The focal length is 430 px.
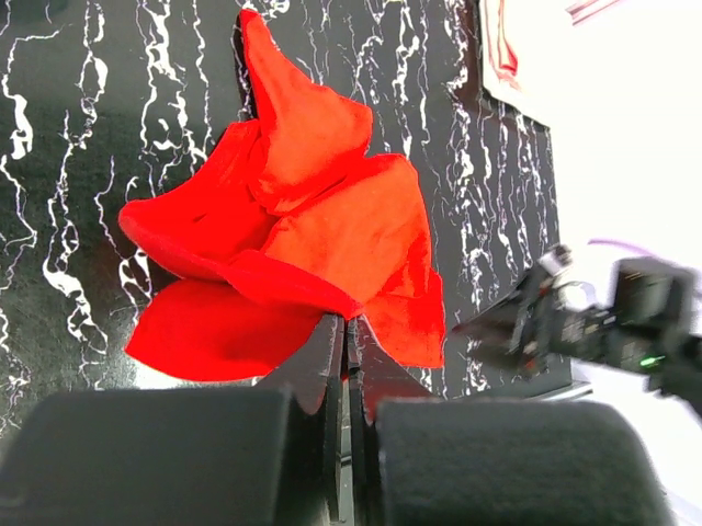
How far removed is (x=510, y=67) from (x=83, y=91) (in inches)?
23.33

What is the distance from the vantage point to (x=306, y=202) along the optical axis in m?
0.46

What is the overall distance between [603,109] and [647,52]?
10.7cm

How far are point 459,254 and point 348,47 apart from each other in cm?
32.3

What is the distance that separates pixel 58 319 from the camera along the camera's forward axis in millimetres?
344

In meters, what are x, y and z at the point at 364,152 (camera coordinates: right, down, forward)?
(0.014, -0.137, 0.513)

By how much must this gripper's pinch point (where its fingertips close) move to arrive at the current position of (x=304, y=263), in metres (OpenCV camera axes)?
(-0.048, -0.023, 0.292)

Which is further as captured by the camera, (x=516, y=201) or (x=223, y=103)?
(x=516, y=201)

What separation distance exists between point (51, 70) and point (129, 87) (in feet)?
0.20

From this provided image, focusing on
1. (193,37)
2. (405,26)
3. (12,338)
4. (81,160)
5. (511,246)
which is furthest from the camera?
(511,246)

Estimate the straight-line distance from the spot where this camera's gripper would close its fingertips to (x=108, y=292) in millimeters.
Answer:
302

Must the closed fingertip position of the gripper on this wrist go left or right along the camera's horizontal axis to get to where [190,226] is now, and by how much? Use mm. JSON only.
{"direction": "left", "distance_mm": 149}

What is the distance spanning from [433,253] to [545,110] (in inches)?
15.44

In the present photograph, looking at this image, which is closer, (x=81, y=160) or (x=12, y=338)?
(x=12, y=338)

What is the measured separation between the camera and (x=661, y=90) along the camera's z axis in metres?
0.73

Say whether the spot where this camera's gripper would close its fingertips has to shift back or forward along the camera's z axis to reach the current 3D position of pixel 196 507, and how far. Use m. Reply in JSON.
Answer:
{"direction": "back", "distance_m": 0.114}

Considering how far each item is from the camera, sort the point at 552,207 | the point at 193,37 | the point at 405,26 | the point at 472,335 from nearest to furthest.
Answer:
the point at 193,37 → the point at 472,335 → the point at 405,26 → the point at 552,207

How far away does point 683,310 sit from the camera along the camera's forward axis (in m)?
0.39

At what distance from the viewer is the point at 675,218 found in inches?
28.08

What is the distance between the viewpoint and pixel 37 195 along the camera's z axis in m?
0.34

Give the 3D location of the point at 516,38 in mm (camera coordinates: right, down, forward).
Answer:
(265, -371, 687)

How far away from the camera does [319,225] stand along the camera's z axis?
452 millimetres

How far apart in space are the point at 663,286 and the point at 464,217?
0.966 ft

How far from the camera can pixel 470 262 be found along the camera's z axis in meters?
0.65

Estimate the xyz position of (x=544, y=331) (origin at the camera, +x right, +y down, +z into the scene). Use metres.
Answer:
(0.214, 0.072, 0.474)

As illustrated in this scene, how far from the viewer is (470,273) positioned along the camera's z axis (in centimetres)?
64.7

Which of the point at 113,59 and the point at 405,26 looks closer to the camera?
the point at 113,59
